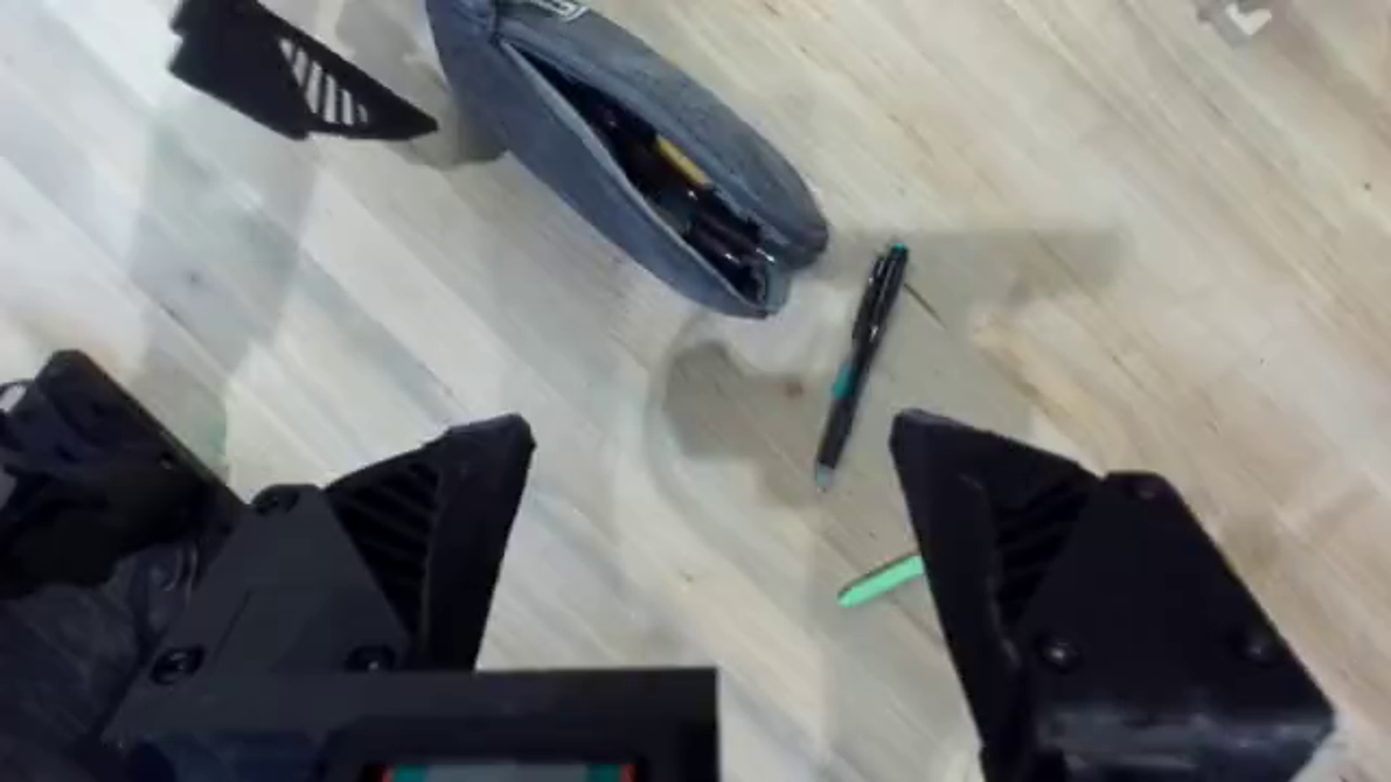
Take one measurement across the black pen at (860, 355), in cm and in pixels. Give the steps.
Real size: about 14.3 cm
Edges: (817, 486), (898, 243)
Apparent size = sqrt((898 - 817)^2 + (486 - 243)^2) = 256 px
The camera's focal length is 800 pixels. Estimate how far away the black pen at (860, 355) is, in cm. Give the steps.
Distance = focal length * real size / apparent size = 800 * 14.3 / 256 = 44.7 cm
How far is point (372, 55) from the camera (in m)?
0.46
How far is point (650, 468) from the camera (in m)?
0.47
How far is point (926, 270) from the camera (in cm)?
43.4
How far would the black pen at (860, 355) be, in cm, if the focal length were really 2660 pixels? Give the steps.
Distance = focal length * real size / apparent size = 2660 * 14.3 / 256 = 148.6 cm
